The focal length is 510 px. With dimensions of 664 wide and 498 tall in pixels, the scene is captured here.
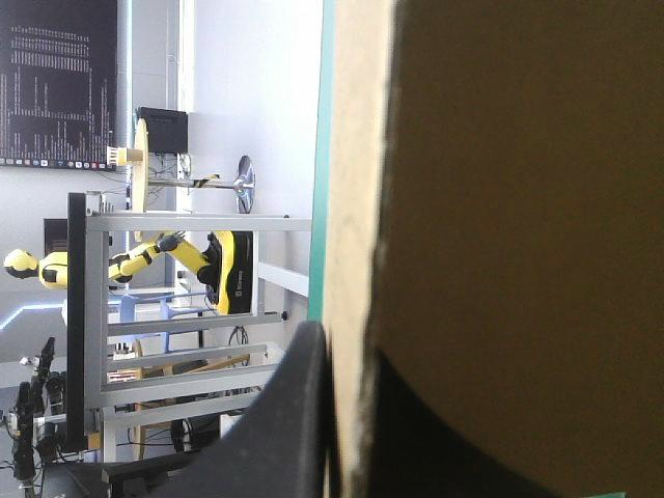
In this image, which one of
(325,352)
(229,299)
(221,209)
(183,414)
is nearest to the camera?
(325,352)

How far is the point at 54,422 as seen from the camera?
1.940 meters

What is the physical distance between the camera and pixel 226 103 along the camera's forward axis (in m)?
4.635

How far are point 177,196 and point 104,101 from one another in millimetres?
1312

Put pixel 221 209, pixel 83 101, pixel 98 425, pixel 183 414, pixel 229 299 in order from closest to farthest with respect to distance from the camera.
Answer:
pixel 98 425 → pixel 183 414 → pixel 229 299 → pixel 221 209 → pixel 83 101

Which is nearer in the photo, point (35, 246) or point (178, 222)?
point (178, 222)

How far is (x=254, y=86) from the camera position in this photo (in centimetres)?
394.9

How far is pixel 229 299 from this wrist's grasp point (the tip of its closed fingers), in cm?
359.3

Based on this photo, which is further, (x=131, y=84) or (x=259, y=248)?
(x=131, y=84)

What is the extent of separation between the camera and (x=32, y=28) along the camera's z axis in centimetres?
543.5

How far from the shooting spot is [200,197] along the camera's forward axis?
17.657 feet

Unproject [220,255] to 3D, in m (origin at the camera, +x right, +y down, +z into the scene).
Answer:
(-0.816, 0.244, 3.891)

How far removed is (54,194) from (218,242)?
2.712m

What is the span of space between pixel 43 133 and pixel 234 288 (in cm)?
339.1

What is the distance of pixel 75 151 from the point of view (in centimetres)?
567.6

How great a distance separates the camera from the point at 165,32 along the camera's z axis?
590.1 cm

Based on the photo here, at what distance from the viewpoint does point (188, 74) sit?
5.795 m

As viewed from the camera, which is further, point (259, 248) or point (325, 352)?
point (259, 248)

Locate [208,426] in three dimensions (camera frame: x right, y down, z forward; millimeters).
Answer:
(-520, 883, 2239)

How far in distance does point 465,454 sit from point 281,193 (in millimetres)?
3392

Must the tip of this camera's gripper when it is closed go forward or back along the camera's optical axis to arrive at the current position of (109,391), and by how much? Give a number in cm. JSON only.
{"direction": "forward", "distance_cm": 172.2}

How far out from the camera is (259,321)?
3.443 metres

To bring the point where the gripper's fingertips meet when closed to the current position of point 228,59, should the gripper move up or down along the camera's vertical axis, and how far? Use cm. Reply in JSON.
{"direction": "up", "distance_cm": 149.6}

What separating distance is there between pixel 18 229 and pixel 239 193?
2792mm

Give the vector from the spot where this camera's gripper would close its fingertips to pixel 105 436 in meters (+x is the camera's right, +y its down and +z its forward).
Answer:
(-0.792, 0.725, 1.720)

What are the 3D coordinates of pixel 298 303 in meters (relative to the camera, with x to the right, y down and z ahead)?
(-0.182, 0.489, 3.132)

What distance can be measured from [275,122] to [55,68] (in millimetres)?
3370
